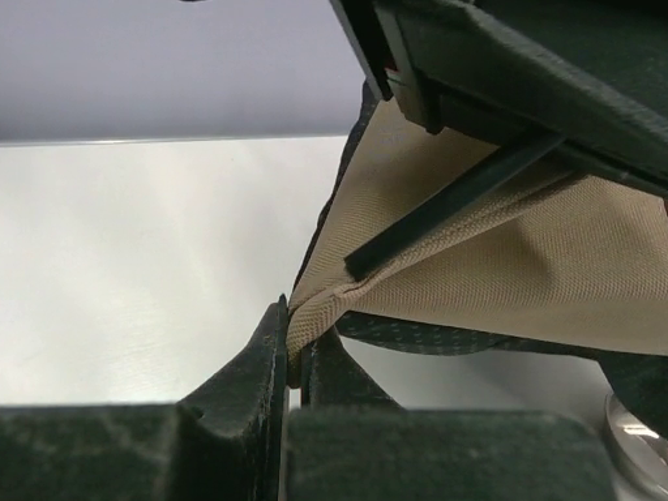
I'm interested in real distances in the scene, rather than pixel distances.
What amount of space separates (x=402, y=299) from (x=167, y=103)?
636mm

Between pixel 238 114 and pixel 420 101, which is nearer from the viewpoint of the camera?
pixel 420 101

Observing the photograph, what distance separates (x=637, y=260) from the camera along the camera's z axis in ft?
0.483

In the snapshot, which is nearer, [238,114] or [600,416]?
[600,416]

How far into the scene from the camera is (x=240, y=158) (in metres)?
0.658

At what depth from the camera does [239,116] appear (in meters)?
0.749

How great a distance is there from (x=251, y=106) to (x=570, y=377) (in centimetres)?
54.5

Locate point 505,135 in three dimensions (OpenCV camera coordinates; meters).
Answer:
(0.036, -0.024, 0.109)

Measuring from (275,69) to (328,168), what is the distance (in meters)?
0.168

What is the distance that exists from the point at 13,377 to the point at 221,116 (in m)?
0.471

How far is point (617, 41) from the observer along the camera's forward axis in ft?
0.271

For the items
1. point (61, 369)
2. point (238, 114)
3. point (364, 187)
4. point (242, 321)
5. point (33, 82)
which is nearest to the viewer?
point (364, 187)

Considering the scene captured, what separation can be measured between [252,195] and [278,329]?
49.9 cm

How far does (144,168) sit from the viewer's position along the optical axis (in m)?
0.590

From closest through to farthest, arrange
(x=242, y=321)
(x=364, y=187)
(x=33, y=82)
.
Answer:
(x=364, y=187) < (x=242, y=321) < (x=33, y=82)

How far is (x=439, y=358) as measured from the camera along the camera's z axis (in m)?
0.489

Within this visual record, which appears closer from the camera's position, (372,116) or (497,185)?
(497,185)

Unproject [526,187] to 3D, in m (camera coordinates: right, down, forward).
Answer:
(0.041, -0.013, 0.110)

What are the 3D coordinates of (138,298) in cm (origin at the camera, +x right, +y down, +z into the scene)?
(-17.5, 4.3, 45.3)

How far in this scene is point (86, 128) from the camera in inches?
25.89

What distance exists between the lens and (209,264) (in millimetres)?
506

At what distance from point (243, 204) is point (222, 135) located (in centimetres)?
21.2

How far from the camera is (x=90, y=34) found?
58.7cm
